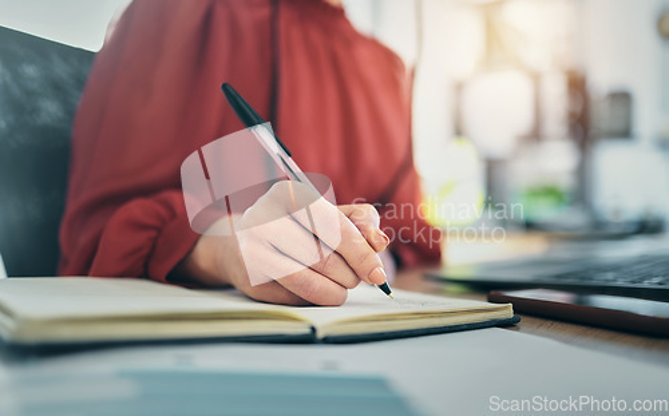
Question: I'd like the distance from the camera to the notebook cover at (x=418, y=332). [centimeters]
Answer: 40.7 cm.

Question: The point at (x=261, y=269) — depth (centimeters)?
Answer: 46.4 cm.

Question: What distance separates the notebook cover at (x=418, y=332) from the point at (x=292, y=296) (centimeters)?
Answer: 11.0 cm.

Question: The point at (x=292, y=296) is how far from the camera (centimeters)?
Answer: 46.8 cm.

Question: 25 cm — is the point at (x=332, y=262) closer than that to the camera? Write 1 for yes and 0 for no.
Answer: 0

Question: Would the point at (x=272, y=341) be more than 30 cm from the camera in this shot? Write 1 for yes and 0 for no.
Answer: 1

